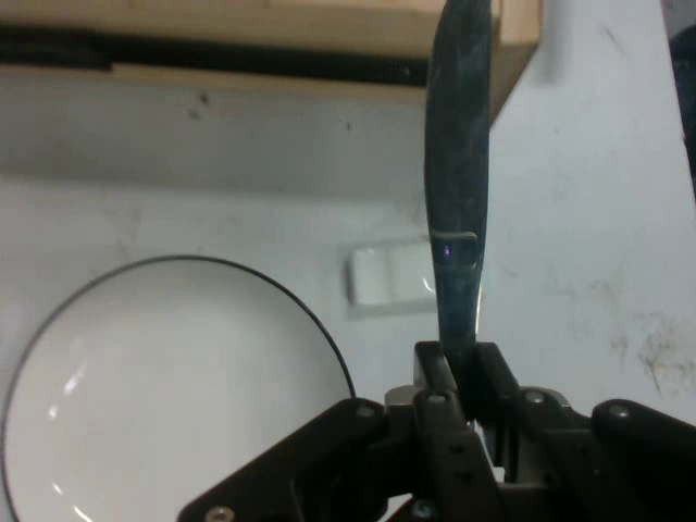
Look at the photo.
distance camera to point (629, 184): 0.362 metres.
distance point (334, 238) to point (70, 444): 0.172 metres.
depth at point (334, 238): 0.362 metres.
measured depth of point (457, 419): 0.130 metres.
